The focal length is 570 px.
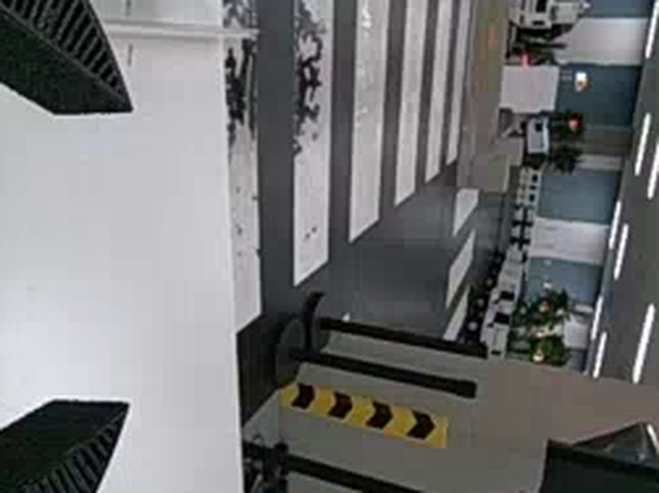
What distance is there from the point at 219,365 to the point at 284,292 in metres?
1.95

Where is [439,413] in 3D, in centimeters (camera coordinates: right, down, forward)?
(49.6, 75.3, 254.9)

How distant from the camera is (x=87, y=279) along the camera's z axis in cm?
45.1

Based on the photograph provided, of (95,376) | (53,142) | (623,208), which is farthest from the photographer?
(623,208)

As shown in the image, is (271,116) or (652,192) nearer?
(271,116)

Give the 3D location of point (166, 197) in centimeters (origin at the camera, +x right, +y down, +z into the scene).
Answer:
(-15.1, -4.5, 52.8)

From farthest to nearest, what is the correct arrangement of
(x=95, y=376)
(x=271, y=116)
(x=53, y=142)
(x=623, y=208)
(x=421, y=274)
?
(x=623, y=208) → (x=421, y=274) → (x=271, y=116) → (x=95, y=376) → (x=53, y=142)

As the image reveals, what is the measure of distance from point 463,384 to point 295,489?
3.468 ft

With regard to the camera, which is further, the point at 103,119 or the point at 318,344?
the point at 318,344

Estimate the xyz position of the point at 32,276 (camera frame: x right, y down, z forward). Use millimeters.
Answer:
(-210, 22, 402)

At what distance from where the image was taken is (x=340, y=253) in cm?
324.2

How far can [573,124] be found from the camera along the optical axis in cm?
1308.5

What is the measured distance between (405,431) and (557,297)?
8.86m

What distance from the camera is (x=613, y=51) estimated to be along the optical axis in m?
12.84

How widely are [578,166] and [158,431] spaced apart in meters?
14.49

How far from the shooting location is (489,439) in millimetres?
2391

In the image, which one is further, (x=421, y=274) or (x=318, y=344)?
(x=421, y=274)

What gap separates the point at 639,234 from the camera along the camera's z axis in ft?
32.97

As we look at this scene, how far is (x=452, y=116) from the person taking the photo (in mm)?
5716

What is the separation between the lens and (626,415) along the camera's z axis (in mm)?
2559

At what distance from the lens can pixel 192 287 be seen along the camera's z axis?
58.4 centimetres

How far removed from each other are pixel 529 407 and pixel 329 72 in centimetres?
183.6

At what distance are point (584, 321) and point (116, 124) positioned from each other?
47.253 feet
